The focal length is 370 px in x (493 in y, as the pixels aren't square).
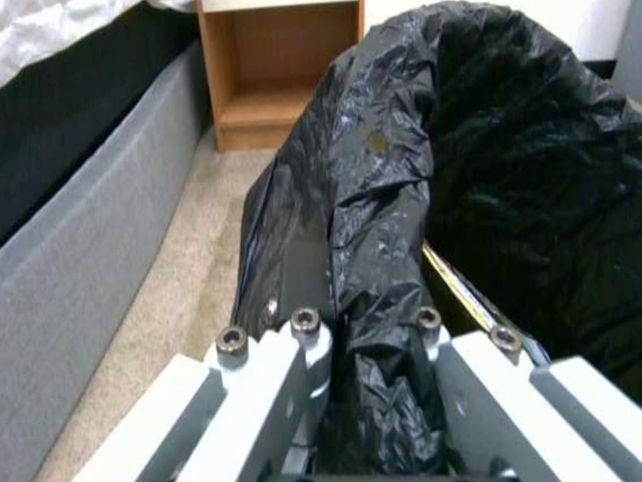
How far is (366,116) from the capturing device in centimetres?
12.2

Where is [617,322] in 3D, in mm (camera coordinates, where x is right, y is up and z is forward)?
(171, -35, 218)

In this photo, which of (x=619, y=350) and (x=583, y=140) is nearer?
(x=583, y=140)

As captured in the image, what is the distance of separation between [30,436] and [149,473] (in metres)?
0.506

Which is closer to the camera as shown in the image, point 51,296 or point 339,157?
point 339,157

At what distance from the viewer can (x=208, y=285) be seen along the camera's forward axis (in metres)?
0.662

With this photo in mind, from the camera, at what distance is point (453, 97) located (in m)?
0.164

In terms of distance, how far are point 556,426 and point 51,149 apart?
2.038 feet

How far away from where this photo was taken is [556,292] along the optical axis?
23.2 cm

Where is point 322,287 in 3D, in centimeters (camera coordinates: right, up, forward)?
(0.0, -0.9, 10.0)

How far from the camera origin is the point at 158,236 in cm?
73.3

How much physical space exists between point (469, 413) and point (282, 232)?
0.077 m

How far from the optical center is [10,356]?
40.1 centimetres

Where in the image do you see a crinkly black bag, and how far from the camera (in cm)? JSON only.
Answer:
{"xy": [519, 153], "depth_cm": 19.3}

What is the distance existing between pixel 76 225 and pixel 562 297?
562mm

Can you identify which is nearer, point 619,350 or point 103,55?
point 619,350

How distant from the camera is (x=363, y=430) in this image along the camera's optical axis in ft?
0.279

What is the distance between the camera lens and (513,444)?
0.066 metres
